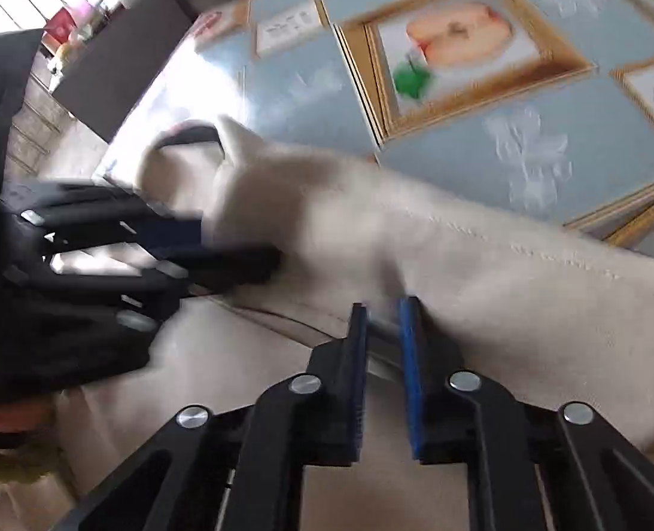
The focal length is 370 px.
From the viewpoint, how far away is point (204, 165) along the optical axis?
0.208 meters

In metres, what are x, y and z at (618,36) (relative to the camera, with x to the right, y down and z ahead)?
(0.172, -0.136, 0.137)

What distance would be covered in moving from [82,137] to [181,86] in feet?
5.921

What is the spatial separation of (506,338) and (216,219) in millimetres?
121

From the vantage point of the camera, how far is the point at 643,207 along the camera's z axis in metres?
0.111

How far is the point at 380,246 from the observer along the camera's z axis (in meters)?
0.128

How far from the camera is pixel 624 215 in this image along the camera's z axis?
11.4cm

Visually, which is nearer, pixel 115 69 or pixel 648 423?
pixel 648 423

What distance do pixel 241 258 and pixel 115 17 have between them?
1.323 metres

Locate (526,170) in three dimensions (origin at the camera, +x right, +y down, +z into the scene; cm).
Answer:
(8.6, -4.0, 14.0)

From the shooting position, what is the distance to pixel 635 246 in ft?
0.357

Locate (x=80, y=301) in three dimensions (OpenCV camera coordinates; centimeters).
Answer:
(-7.9, 1.3, 9.9)

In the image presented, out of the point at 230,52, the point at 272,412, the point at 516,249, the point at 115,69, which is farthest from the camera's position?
the point at 115,69

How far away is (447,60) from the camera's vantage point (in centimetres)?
17.9

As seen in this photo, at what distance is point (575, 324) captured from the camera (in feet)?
0.296

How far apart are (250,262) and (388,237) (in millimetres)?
55

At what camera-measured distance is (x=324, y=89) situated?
20.8cm

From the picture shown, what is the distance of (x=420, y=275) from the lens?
0.120m

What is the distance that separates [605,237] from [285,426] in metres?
0.134

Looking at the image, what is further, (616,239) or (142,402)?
(142,402)

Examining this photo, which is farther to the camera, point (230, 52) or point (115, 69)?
point (115, 69)

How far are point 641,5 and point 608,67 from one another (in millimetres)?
92

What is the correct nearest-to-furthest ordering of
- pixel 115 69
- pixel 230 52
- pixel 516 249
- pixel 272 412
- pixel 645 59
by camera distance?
pixel 272 412 < pixel 516 249 < pixel 645 59 < pixel 230 52 < pixel 115 69
